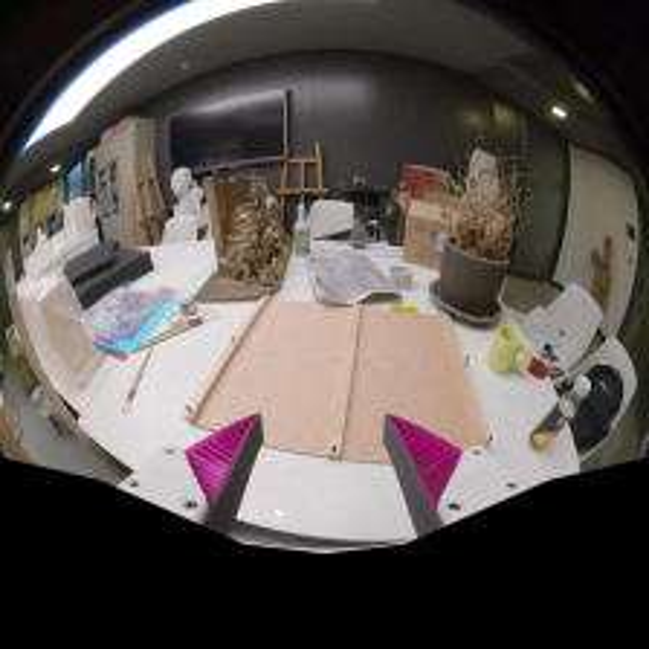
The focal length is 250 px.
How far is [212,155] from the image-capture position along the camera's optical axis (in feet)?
6.863

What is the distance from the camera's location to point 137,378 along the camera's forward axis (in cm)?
47.3

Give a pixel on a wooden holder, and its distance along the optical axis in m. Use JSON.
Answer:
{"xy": [253, 244], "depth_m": 0.775}

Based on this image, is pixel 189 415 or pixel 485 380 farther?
pixel 485 380

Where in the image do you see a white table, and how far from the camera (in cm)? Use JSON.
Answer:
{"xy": [320, 499], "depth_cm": 31.2}

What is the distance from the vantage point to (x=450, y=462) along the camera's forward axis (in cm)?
9.0

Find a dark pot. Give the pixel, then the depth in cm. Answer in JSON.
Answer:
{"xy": [473, 282], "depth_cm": 61.8}

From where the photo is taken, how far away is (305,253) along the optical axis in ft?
3.455

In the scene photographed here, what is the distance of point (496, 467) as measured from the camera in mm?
73

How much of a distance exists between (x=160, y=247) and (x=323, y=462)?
162.9cm

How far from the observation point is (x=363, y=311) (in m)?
0.721

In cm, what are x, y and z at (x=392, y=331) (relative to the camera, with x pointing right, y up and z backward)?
(17.3, -2.2, -64.5)

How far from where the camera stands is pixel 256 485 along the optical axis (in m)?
0.325

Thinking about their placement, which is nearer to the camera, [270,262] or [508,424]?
[508,424]

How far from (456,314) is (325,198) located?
2.241 metres

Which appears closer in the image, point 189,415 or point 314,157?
point 189,415

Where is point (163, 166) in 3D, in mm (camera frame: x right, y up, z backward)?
(-2059, 1985, -2206)

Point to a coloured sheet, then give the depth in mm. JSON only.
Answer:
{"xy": [134, 320], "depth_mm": 649}

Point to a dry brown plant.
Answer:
(479, 204)

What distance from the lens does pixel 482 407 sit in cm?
44.0

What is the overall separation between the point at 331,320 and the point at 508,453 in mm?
550

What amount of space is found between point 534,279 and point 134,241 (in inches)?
215.16
